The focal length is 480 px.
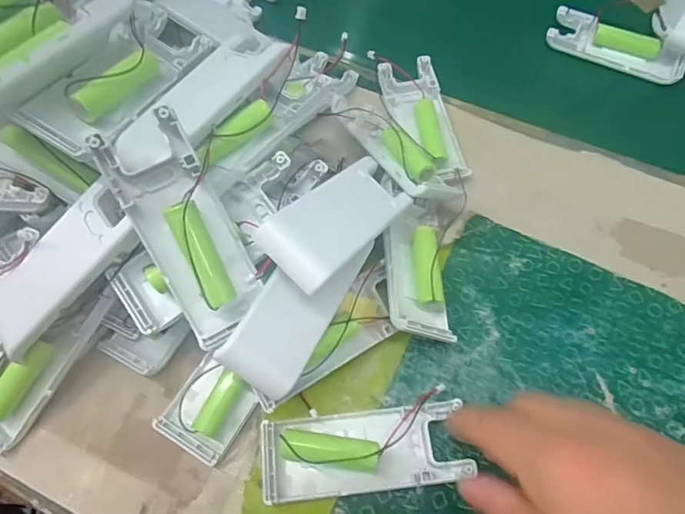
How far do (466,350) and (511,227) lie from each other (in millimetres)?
86

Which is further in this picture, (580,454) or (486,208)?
(486,208)

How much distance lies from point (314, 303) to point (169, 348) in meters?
0.089

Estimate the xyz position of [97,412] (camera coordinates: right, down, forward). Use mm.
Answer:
(-134, 85, 263)

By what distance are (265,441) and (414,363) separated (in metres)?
0.091

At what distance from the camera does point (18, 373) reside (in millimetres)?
245

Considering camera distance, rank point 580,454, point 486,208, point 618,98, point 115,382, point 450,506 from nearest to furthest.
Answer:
point 580,454 < point 450,506 < point 115,382 < point 486,208 < point 618,98

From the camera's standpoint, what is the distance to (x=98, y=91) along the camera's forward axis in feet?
0.760

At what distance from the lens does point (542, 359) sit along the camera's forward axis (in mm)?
272

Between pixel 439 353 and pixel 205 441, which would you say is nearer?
pixel 205 441

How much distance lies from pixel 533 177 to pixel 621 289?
0.089 metres

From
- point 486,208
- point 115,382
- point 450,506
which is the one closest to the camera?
point 450,506

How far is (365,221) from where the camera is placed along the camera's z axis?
9.41 inches

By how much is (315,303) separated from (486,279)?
0.375 ft

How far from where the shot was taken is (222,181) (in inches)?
9.52

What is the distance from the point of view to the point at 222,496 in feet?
0.796

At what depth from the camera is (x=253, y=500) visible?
24.0 cm

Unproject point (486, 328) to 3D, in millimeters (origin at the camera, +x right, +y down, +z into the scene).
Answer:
(83, 42, 279)

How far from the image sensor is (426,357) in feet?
0.899

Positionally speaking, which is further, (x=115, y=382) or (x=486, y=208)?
(x=486, y=208)

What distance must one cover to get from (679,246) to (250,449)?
285 mm

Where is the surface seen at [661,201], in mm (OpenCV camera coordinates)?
(209, -37, 315)

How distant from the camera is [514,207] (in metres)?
0.311
